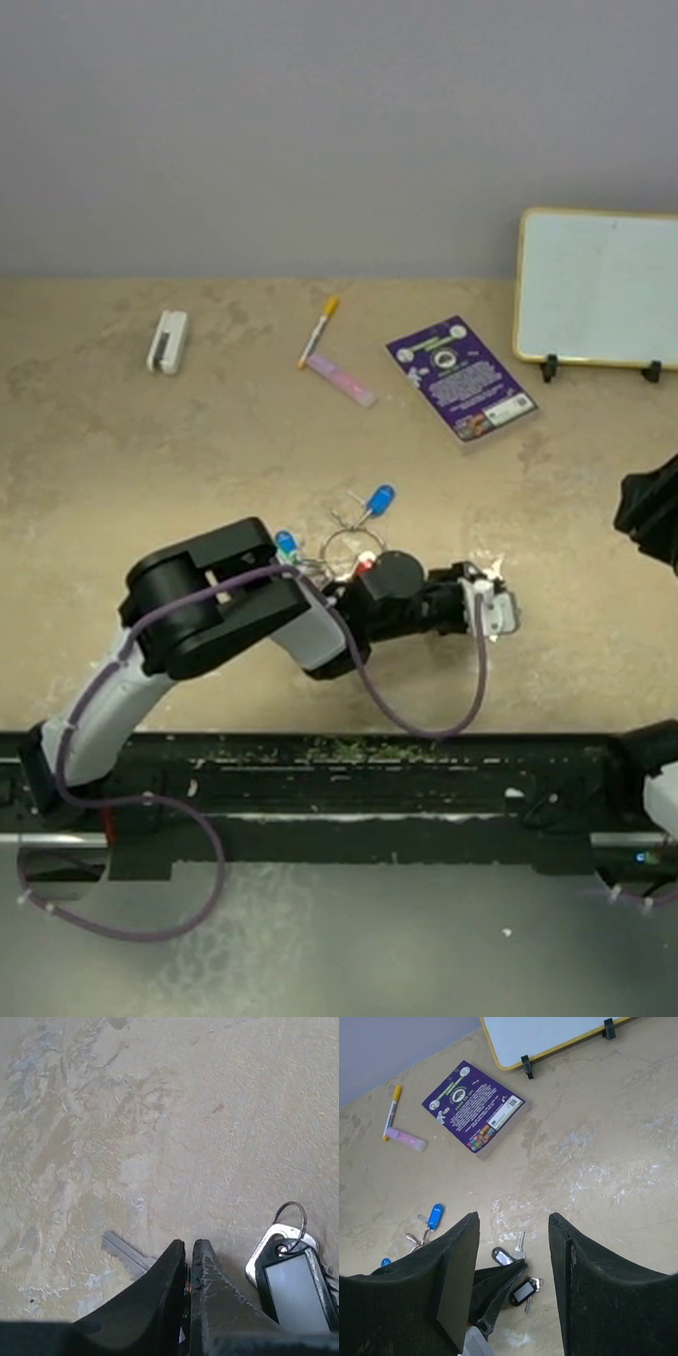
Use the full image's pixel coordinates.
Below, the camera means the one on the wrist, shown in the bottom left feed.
Range to the key at [126, 1249]? -> 6.9 in from the camera.
Pixel [244, 1168]: less than 3 in from camera? Answer yes or no. -> No.
Can you tell if the black tag at [298, 1289] is more than 7 in away from the camera? Answer yes or no. -> No.
distance camera pixel [54, 1128] -> 9.4 in from the camera.
What's the camera's distance to pixel [265, 1042]? -> I'd say 7.3 in.
Depth comparison between pixel [225, 1233] and pixel [107, 1180]: which is farther? -> It would be pixel [107, 1180].
How far does pixel [291, 1062] lie from the point of view of this shot? -> 6.8 in, roughly.
